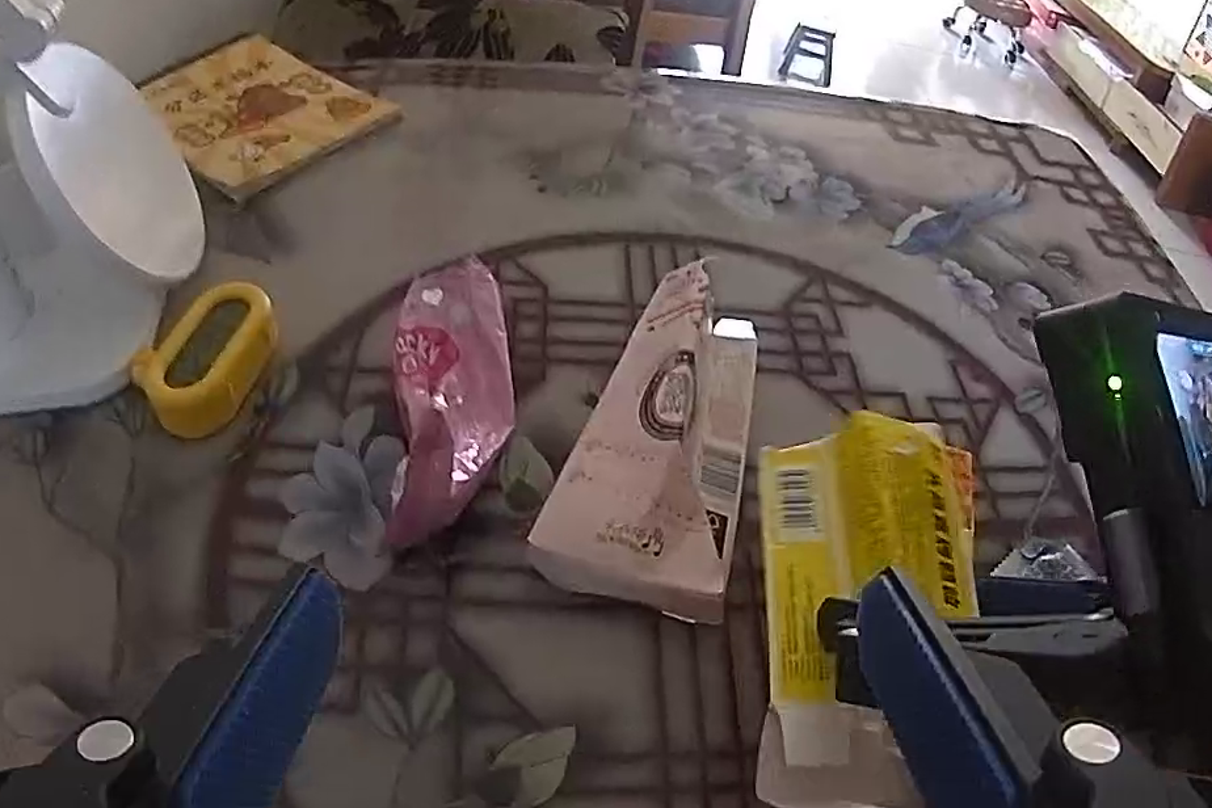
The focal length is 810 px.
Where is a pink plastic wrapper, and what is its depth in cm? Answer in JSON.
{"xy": [450, 331], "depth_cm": 38.5}
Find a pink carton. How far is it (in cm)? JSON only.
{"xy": [639, 520], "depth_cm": 30.9}
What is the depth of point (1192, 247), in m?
2.040
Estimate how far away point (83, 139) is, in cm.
34.6
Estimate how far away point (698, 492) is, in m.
0.322
